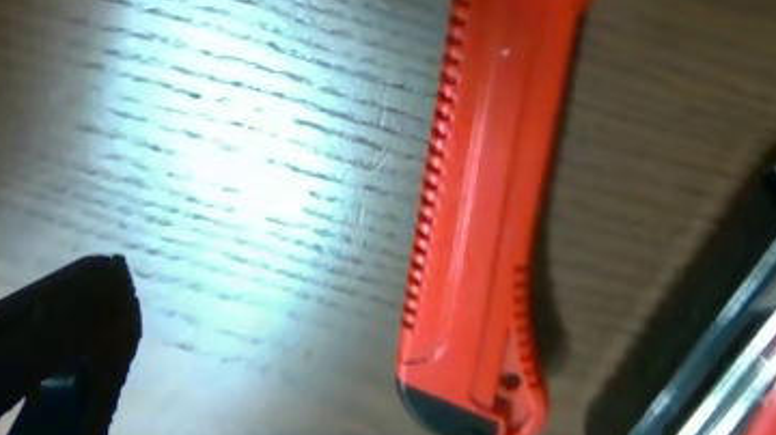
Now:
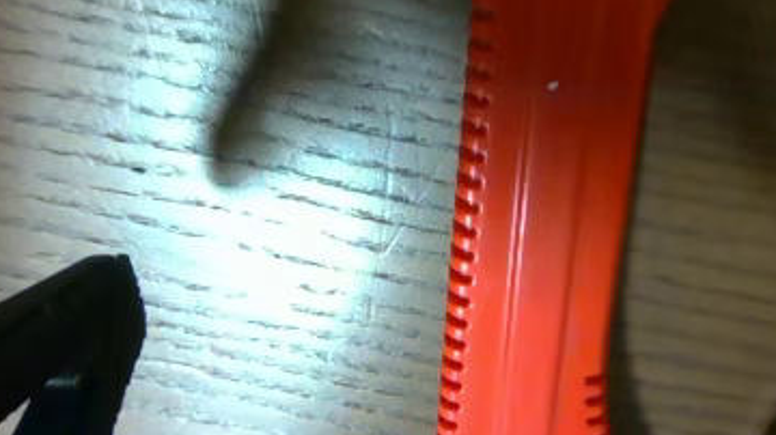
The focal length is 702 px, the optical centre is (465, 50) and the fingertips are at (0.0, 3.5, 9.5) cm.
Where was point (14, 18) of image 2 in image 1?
out of view
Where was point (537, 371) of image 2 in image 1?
[481, 260]
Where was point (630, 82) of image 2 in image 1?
[559, 56]
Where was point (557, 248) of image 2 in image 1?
[500, 169]
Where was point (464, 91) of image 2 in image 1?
[443, 52]
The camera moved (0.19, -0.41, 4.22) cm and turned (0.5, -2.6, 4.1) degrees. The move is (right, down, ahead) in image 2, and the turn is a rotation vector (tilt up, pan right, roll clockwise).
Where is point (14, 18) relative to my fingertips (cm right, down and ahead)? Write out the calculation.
In image 1: out of view, so can't triangulate
Depth by eye ≈ 10.6 cm
Right of the camera = (x - centre x) · depth / focal length = (14 - 465) · 10.6 / 702 = -6.8 cm
Down from the camera = (y - centre y) · depth / focal length = (18 - 50) · 10.6 / 702 = -0.5 cm
Offset = (right, down, depth) - fingertips = (-6.8, -0.5, 10.6) - (0.0, 3.5, 9.5) = (-6.8, -4.0, 1.1) cm
Is that point where the fingertips would close? no
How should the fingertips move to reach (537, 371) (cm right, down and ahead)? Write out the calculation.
In image 1: (481, 260)
Lens distortion: small
Without the rotation = (481, 260) rotated by (-0.5, 2.6, -4.1) degrees = (528, 264)
Disparity in y = 264 - 371 = -107 px
Pixels from centre = 264 - 50 = 214 px
Depth = (focal length · move down - pixels from centre · move ahead) / disparity = (702 · (-0.41) - 214 · 4.22) / (-107) = (-287.82 - 903.08) / (-107) = -1190.9 / (-107) = 11.1 cm
Right of the camera = (x - centre x) · depth / focal length = (537 - 465) · 11.1 / 702 = 1.1 cm
Down from the camera = (y - centre y) · depth / focal length = (371 - 50) · 11.1 / 702 = 5.1 cm
Offset = (right, down, depth) - fingertips = (1.1, 5.1, 11.1) - (0.0, 3.5, 9.5) = (1.1, 1.6, 1.6) cm
Is that point where the fingertips would close? no
